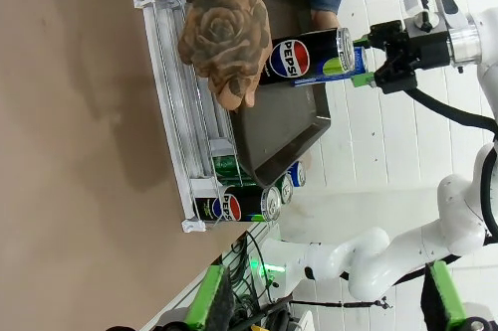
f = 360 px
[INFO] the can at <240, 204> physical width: 5.2 cm
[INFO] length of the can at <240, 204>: 13.6 cm
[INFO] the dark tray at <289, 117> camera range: 62.3 cm
